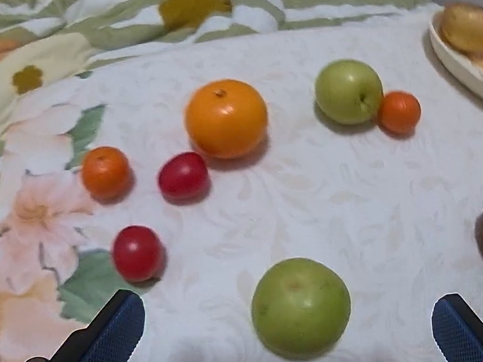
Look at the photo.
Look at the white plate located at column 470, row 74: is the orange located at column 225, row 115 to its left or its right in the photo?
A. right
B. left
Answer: B. left
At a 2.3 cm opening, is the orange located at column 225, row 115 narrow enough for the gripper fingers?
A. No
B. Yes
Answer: A. No
